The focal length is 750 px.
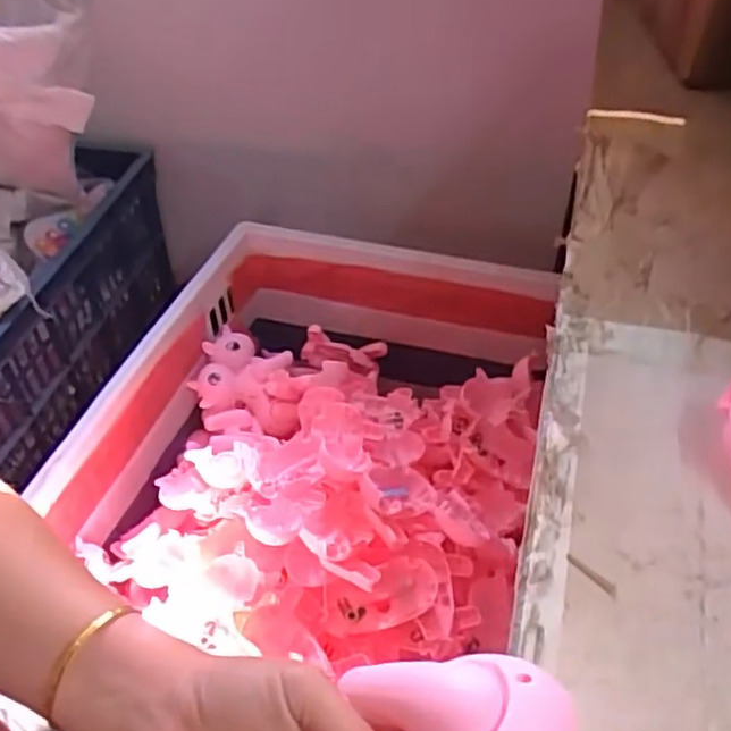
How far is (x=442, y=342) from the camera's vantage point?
1.199 metres

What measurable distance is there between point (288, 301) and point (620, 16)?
0.596 meters

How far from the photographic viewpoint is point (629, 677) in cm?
38.4

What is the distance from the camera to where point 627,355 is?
0.558 metres

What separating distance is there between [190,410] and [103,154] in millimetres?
543

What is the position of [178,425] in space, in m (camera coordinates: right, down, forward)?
(-0.278, 0.090, 1.081)

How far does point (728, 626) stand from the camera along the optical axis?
0.402 metres

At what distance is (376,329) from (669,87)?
542 millimetres

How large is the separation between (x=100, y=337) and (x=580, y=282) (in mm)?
939

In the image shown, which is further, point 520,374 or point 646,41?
point 520,374

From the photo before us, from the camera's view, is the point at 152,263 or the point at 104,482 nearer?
the point at 104,482

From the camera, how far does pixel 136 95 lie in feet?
4.253

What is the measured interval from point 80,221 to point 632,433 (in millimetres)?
1019

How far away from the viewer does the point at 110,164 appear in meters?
1.336

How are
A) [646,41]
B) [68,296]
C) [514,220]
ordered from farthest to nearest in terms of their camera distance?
1. [514,220]
2. [68,296]
3. [646,41]

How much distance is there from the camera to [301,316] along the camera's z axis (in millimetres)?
1247

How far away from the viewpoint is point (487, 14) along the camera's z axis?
3.438 ft

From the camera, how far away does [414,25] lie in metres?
1.125

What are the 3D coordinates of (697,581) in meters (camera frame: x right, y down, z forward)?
(0.181, 0.120, 0.419)

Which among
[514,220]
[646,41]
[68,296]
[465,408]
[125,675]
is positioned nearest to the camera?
[125,675]

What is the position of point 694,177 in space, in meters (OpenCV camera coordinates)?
(0.291, -0.165, 0.713)

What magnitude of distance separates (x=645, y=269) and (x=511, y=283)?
487 mm
